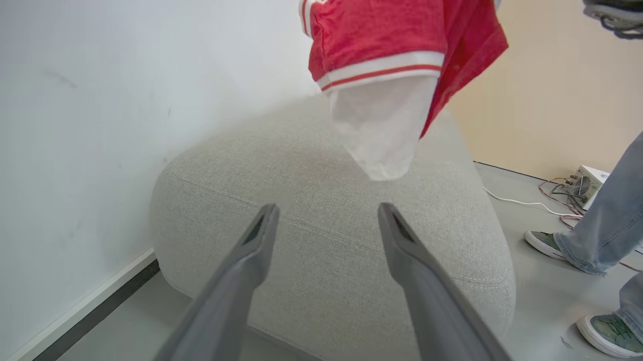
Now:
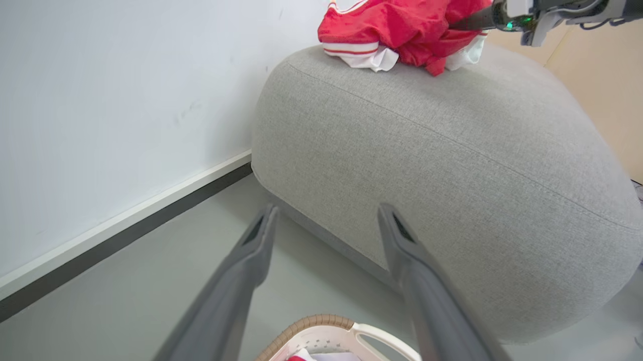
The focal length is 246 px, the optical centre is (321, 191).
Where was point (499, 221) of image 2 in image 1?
[380, 301]
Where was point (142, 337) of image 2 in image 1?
out of view
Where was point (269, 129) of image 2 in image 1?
[162, 236]
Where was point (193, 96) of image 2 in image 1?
[78, 213]
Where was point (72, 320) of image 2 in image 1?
out of view
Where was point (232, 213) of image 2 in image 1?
[148, 318]
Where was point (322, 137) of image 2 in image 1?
[211, 242]
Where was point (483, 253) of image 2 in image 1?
[377, 331]
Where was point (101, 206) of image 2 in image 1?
out of view
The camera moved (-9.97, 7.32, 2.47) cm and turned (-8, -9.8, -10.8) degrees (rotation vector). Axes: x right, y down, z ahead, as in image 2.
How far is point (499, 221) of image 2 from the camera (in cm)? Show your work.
Match in image 1: (380, 301)
Lens distortion: small
Without the rotation = (380, 301) rotated by (8, 9.8, 10.8) degrees = (403, 279)
Disparity in x = 403 - 499 = -96 px
Pixels from centre = 403 - 321 = 82 px
Depth = (focal length * move right - pixels from centre * move ahead) / disparity = (246 * (-9.97) - 82 * 2.47) / (-96) = (-2452.62 - 202.54) / (-96) = -2655.16 / (-96) = 27.7 cm
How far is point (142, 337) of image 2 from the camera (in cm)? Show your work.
Match in image 1: out of view, so can't triangulate
Estimated depth ~ 33.9 cm
